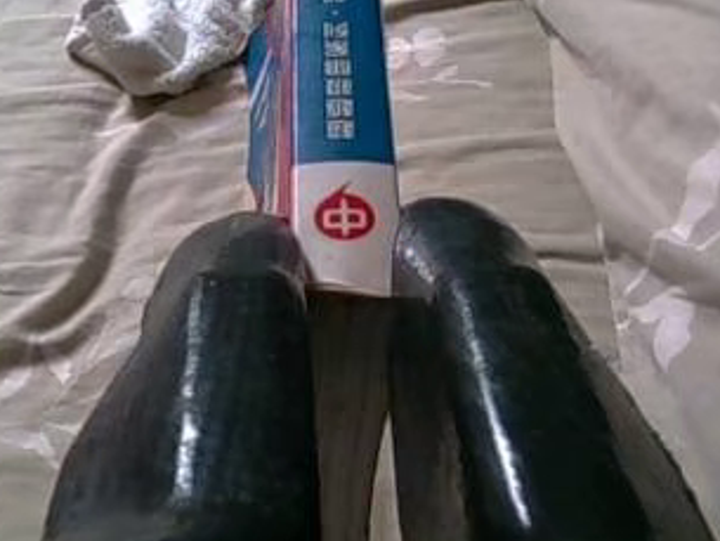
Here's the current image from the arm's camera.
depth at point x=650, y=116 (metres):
0.43
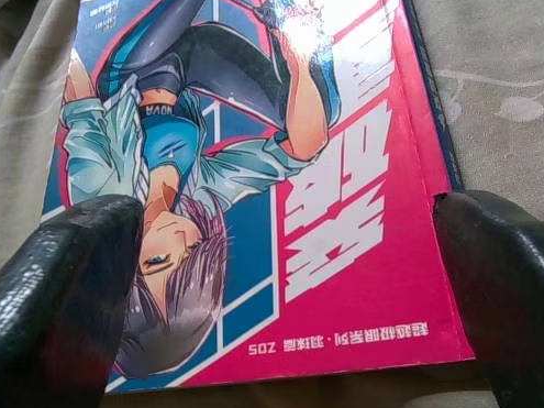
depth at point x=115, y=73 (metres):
0.19
